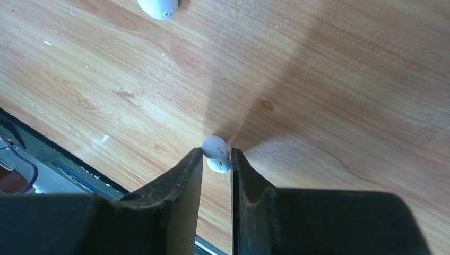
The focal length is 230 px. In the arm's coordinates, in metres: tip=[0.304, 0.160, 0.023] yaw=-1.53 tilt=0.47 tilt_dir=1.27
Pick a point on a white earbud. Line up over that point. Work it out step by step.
White earbud: at (214, 151)
Where the gripper would land: (213, 153)
Gap right in the picture: about 0.000 m
Gap up in the picture: about 0.001 m
Picture right, in the arm's axes = (cos(yaw), sin(yaw)) = (cos(-1.53), sin(-1.53)) = (0.041, -0.999)
Picture up, in the arm's axes = (-sin(yaw), cos(yaw)) = (0.999, 0.041)
Move = gap right * picture right + gap up * picture up = 0.000 * (0.041, -0.999) + 0.001 * (0.999, 0.041) = (0.001, 0.000) m
New position = tip + move = (0.304, 0.160) + (0.001, 0.000) = (0.305, 0.160) m
Length of the move = sqrt(0.001^2 + 0.000^2) = 0.001 m
Lined up already (within 0.02 m)? 0.001 < 0.02, so yes
